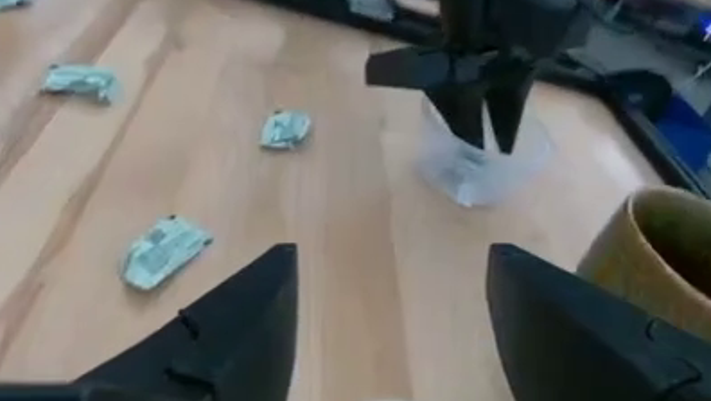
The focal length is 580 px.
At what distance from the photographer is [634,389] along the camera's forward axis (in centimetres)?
6.5

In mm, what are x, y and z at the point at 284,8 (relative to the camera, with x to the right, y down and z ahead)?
(-79, -213, 633)

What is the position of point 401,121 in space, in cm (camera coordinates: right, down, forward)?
(4.0, -7.0, 51.5)

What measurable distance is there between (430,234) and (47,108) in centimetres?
26.9

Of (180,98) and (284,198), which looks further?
(180,98)

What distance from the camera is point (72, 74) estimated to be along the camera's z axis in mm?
401

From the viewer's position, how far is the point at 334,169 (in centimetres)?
42.6

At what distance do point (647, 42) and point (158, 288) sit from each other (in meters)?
4.16

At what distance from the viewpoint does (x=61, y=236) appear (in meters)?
0.30

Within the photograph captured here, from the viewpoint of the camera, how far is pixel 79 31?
0.47 m

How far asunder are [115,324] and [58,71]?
8.60 inches

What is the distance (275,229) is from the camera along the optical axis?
14.03 inches

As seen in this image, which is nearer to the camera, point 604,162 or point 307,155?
point 307,155

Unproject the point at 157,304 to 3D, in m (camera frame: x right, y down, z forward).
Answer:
(-0.098, 0.051, 0.288)

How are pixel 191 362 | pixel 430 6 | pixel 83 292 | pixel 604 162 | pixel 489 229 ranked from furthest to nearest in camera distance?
pixel 430 6, pixel 604 162, pixel 489 229, pixel 83 292, pixel 191 362

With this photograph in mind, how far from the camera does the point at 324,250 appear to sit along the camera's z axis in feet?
1.17

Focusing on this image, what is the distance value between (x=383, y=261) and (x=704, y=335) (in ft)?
0.58

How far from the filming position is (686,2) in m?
2.20

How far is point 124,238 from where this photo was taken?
313 millimetres

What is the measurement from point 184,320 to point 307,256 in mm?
274

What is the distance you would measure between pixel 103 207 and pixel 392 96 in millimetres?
304

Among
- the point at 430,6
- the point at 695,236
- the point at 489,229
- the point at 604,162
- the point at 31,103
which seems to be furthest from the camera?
the point at 430,6

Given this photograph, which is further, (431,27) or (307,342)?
(431,27)
